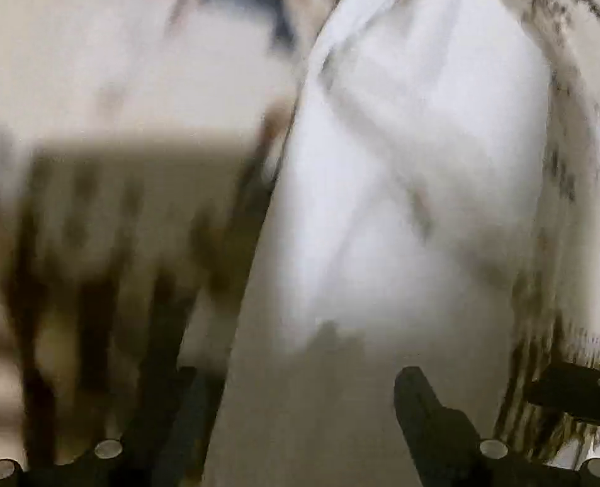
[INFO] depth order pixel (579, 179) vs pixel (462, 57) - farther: Pixel (579, 179)
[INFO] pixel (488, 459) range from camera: 2.6 inches
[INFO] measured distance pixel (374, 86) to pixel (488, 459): 6.5 inches
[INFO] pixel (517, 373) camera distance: 9.4 inches
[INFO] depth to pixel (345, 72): 6.7 inches
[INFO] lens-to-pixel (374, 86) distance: 7.0 inches
